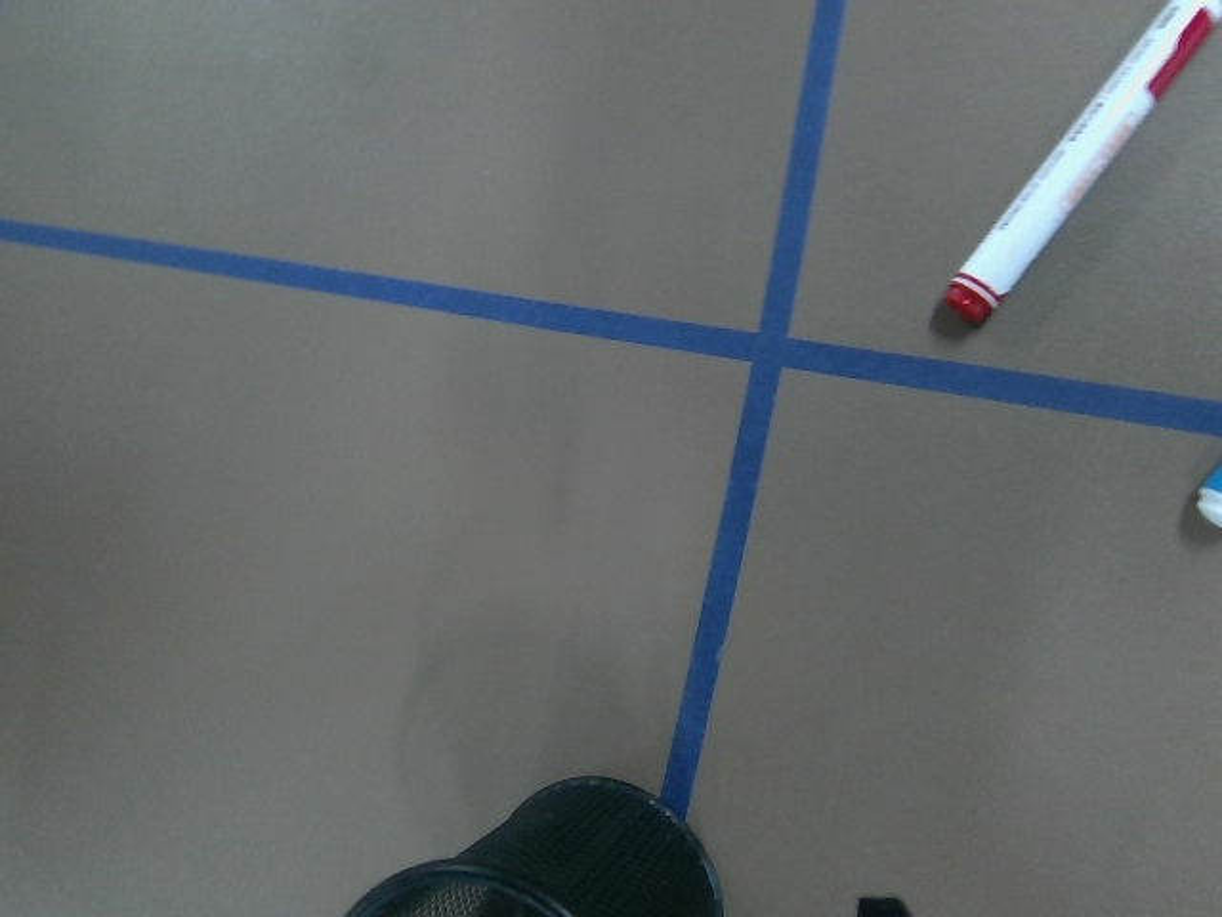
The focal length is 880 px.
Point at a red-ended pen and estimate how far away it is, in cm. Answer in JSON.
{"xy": [1110, 119], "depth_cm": 25.6}
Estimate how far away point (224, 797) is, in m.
0.344
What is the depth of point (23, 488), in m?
0.389
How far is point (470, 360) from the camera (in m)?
0.328
